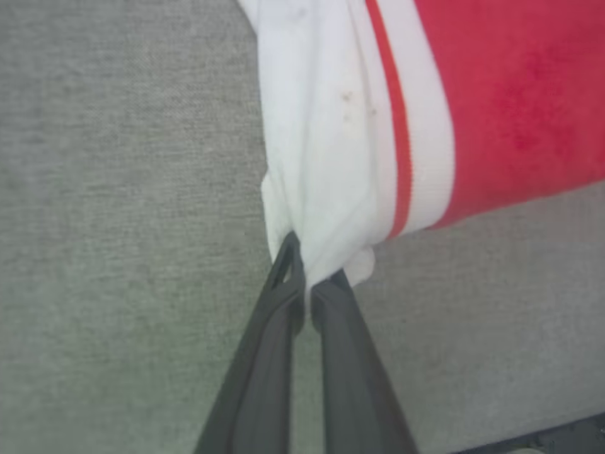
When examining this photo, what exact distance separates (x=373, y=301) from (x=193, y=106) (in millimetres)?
89

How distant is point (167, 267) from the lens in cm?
10.0

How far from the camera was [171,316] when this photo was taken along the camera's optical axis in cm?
10.1

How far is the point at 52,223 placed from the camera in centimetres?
9.9

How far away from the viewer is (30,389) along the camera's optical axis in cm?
10.0

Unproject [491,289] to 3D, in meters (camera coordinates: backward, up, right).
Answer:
(-0.110, -0.023, 0.070)

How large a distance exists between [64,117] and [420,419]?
0.16 m

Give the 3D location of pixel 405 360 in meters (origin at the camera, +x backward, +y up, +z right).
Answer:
(-0.109, -0.048, 0.037)

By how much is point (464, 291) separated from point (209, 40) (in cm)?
12.4

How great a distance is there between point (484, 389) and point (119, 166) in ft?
0.49

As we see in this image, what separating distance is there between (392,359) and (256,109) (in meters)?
0.10

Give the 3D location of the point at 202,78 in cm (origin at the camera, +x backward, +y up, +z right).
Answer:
(-9.9, 4.8, -3.2)

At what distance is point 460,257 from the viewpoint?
4.31 inches

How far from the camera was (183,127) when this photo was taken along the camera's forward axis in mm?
99

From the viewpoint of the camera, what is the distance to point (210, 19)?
99mm

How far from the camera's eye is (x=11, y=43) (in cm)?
9.9

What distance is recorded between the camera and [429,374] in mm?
110
